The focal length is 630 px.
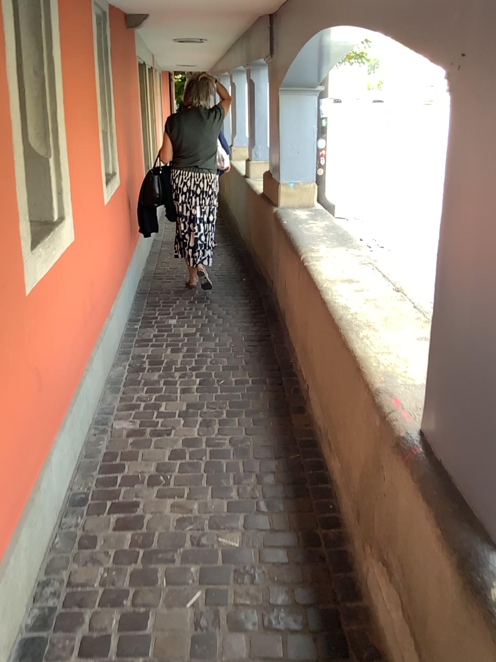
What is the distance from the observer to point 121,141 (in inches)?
184

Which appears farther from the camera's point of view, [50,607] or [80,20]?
[80,20]

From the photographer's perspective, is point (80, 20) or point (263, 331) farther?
point (263, 331)

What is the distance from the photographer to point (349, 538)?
2210 millimetres

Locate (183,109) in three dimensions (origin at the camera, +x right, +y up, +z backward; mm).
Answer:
(-485, 1671, -4779)

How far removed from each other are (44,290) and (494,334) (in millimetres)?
1634

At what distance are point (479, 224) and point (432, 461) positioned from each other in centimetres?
62

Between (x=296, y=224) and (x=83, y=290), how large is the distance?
1.78 m

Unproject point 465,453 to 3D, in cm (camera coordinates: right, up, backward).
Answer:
(46, -26, -134)

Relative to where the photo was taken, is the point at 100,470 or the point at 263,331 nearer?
the point at 100,470

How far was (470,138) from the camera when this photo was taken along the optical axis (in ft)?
4.10

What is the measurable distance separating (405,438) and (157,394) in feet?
6.28

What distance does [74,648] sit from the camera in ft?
5.80

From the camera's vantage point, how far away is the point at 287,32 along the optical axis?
3640 mm

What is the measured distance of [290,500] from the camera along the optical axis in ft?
8.07

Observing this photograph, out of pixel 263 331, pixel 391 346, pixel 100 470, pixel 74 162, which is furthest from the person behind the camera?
pixel 263 331

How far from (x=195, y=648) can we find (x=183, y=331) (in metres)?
2.63

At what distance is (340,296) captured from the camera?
2.74 metres

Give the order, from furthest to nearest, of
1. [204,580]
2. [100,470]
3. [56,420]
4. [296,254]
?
[296,254] > [100,470] > [56,420] > [204,580]

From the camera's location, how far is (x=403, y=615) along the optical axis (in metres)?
1.61

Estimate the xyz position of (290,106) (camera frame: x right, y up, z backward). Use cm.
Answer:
(32, 172, -485)

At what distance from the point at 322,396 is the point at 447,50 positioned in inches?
58.8

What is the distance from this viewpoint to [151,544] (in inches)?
86.6
